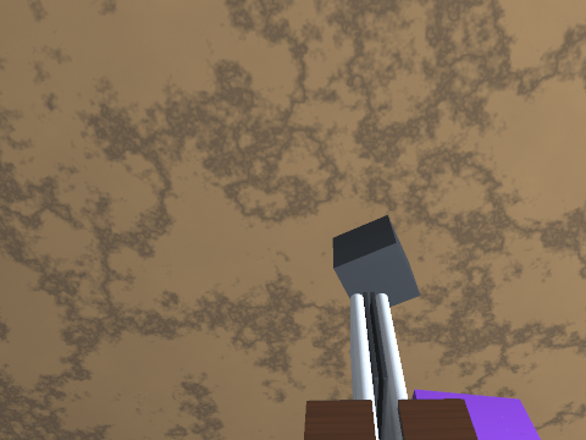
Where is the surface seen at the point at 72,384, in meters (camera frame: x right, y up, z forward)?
(-0.169, -0.127, 0.343)

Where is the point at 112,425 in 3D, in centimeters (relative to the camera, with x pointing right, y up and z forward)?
(-14.6, -16.8, 35.9)

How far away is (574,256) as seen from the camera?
266 mm

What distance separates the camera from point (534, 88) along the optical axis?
0.740 feet

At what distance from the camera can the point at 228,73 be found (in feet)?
0.78

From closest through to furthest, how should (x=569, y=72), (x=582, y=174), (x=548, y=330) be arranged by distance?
1. (x=569, y=72)
2. (x=582, y=174)
3. (x=548, y=330)

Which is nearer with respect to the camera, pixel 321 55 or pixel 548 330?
pixel 321 55

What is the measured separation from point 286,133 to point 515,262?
174mm

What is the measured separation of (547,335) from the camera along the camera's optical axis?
293 mm

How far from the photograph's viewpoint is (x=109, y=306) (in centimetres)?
30.9

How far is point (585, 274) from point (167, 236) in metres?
0.28

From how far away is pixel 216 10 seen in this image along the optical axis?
225 millimetres

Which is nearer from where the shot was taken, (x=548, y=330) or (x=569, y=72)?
(x=569, y=72)

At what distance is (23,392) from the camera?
35.0 centimetres

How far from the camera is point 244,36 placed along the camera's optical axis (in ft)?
0.75

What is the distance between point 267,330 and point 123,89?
182 millimetres

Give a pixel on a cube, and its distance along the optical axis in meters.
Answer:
(374, 263), 0.235 meters

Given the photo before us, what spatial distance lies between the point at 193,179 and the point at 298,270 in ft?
0.29
